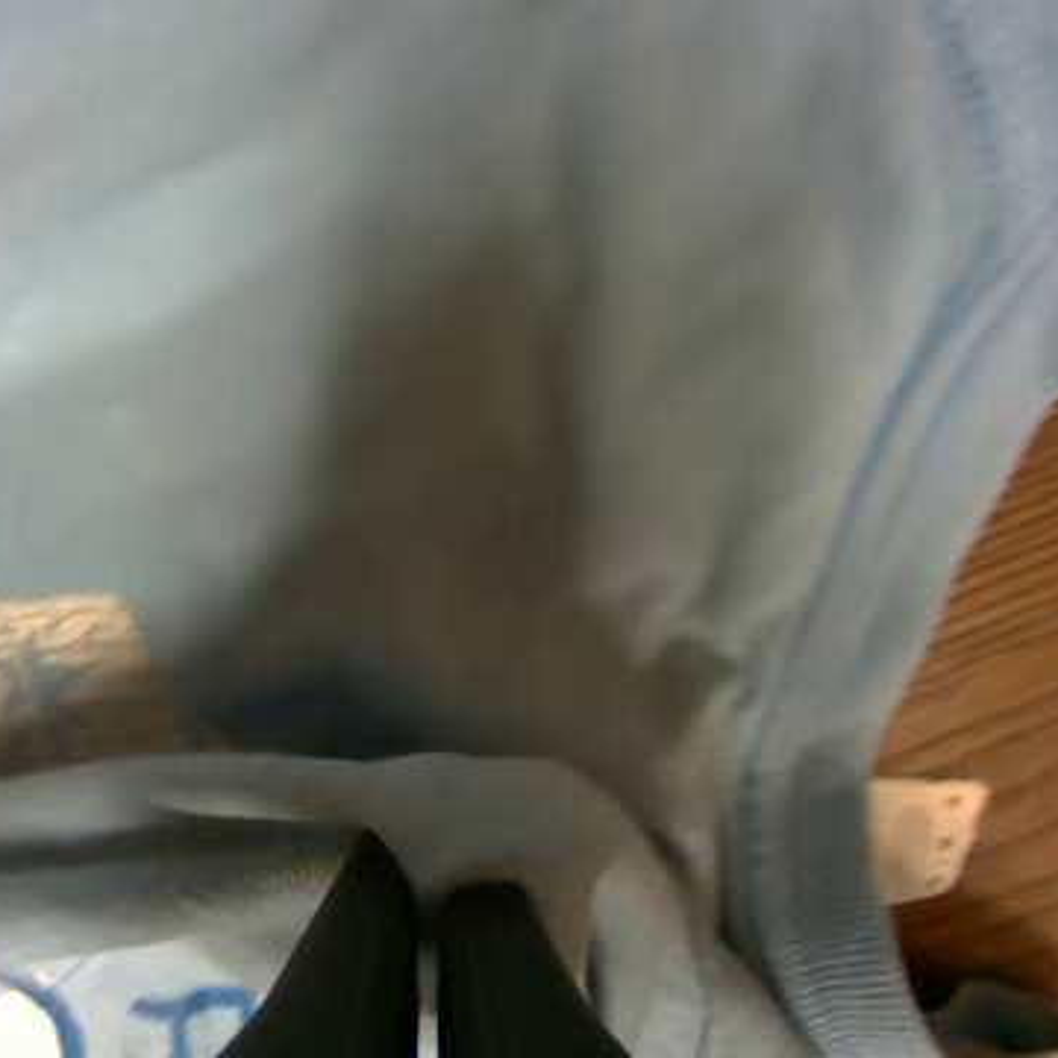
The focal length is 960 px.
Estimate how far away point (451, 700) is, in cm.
16.4
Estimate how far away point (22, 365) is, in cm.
15.0
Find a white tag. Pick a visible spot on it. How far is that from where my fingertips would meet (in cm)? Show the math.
Where the fingertips would meet: pixel (421, 875), depth ~ 9.5 cm
White tag: pixel (924, 812), depth ~ 17.2 cm
Forward = object depth - fingertip depth = 17.2 - 9.5 = 7.7 cm
Right of the fingertips ~ 9.1 cm
Down from the fingertips ~ 1.7 cm
Total distance = sqrt(forward**2 + right**2 + down**2) = sqrt(7.7**2 + 9.1**2 + 1.7**2) = 12.0 cm
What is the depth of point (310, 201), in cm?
13.8
